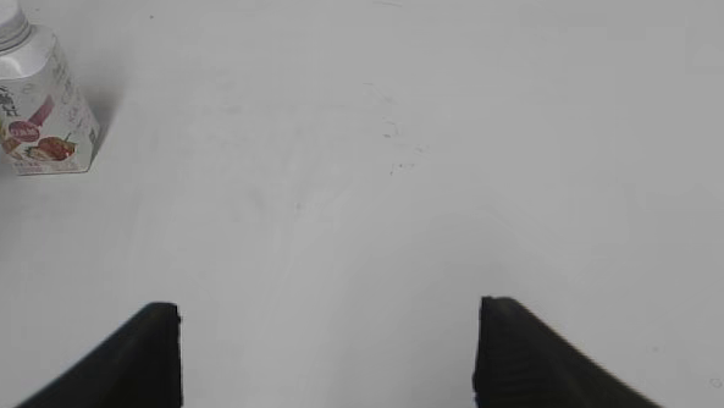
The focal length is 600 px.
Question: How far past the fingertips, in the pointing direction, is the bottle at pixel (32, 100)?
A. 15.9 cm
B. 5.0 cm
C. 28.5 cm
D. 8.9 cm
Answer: C

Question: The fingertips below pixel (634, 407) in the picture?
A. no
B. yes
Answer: A

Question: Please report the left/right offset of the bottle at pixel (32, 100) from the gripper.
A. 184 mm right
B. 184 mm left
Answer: B

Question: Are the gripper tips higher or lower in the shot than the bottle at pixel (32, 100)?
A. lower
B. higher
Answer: A

